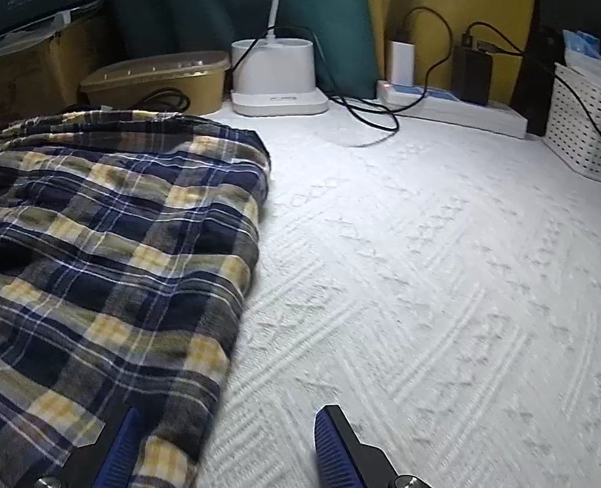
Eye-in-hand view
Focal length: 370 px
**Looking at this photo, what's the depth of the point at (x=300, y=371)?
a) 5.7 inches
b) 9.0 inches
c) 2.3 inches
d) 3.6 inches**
a)

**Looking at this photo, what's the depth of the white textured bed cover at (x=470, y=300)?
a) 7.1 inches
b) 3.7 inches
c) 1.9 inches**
a)

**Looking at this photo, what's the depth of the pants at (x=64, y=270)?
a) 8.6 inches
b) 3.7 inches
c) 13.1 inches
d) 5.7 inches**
d)

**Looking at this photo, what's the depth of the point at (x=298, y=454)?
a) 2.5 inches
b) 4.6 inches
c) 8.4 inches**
b)

